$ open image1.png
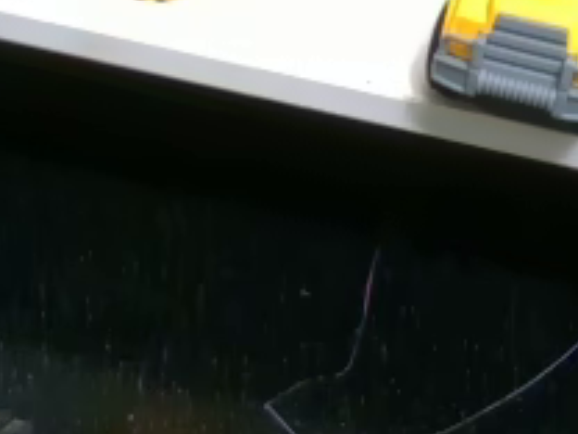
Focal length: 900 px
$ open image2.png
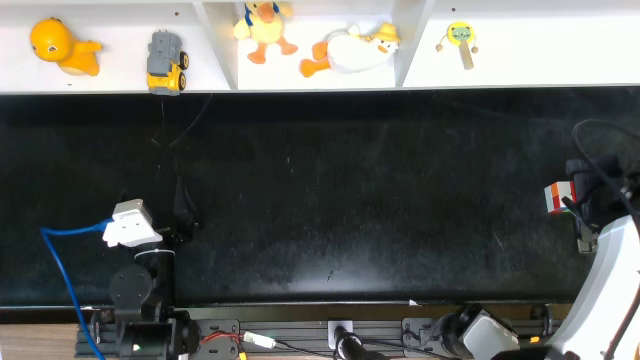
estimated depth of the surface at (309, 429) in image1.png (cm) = 31
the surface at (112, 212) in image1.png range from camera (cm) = 40
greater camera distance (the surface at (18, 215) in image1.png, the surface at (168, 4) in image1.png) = surface at (18, 215) in image1.png
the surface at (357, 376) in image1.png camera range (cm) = 33
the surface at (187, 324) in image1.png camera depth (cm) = 35
